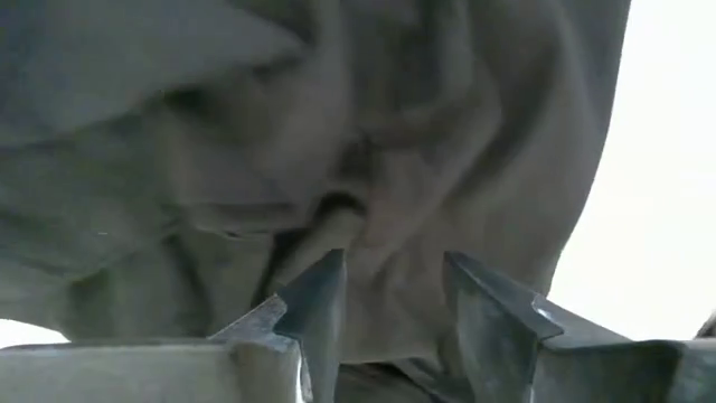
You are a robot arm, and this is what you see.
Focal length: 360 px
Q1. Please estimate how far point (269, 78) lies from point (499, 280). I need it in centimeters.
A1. 9.8 centimeters

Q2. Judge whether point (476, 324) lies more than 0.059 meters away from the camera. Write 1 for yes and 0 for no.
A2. 1

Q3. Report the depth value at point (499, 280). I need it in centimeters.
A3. 8.3 centimeters

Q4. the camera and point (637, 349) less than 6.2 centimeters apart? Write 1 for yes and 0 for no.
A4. 1

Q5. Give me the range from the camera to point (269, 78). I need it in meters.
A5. 0.126 meters

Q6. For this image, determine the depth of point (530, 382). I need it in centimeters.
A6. 6.1 centimeters

